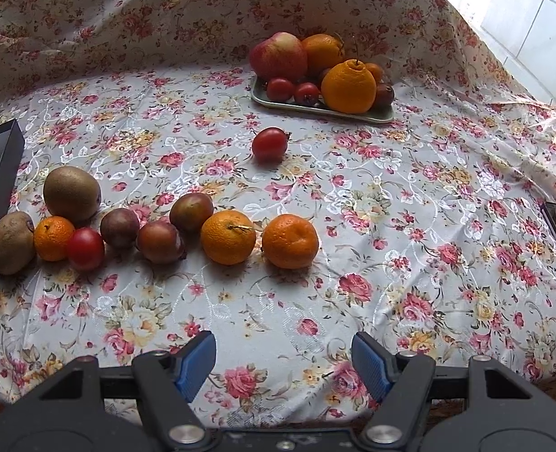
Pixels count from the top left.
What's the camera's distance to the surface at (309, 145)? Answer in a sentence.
In this image, the depth of the surface at (309, 145) is roughly 362mm.
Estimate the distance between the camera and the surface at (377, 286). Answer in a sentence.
From where the picture was taken, the surface at (377, 286) is about 261mm away.
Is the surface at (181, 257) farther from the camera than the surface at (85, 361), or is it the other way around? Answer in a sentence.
Of the surface at (181, 257) and the surface at (85, 361), the camera is farther from the surface at (181, 257).
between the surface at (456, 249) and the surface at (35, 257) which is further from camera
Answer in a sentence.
Given the surface at (456, 249) and the surface at (35, 257), the farther one from the lens is the surface at (456, 249).
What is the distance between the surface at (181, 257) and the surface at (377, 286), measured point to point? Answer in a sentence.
The actual distance between the surface at (181, 257) and the surface at (377, 286) is close to 160mm.
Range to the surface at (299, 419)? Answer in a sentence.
In camera coordinates, the surface at (299, 419) has a depth of 199mm.
